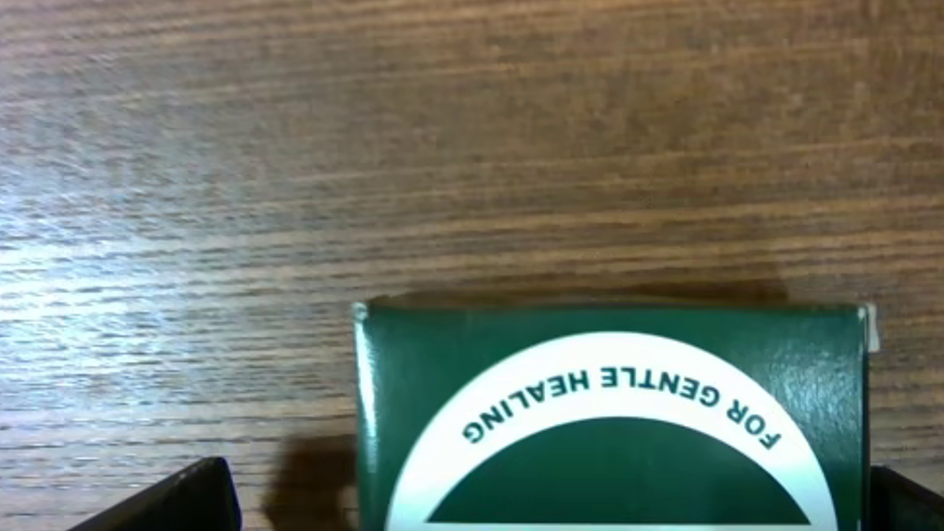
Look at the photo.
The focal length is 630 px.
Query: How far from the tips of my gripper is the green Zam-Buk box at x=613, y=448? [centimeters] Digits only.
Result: 2.1
